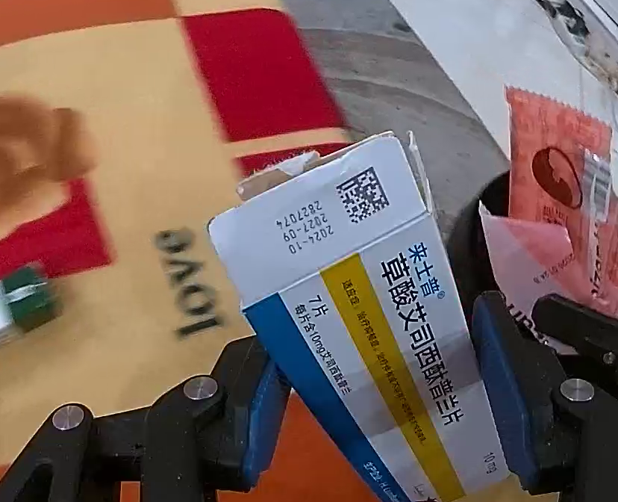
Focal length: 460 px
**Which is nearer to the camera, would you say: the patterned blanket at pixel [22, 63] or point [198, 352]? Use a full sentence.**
In this photo, of the patterned blanket at pixel [22, 63] and point [198, 352], the one closer to the camera is point [198, 352].

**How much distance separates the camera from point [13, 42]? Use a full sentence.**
The range from the camera to point [13, 42] is 26.0 cm.

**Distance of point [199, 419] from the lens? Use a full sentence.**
Looking through the camera, point [199, 419] is about 7.7 cm away.

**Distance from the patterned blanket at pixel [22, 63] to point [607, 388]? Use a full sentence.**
The distance from point [607, 388] to the patterned blanket at pixel [22, 63] is 36.8 cm.

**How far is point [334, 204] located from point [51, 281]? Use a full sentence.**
The straight-line distance between point [334, 204] and point [51, 281] is 18.4 cm.

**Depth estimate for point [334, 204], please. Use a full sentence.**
Point [334, 204] has a depth from the camera of 8.2 cm.

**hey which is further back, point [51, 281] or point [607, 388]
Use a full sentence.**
Comparing point [51, 281] with point [607, 388], the object at greater depth is point [51, 281].

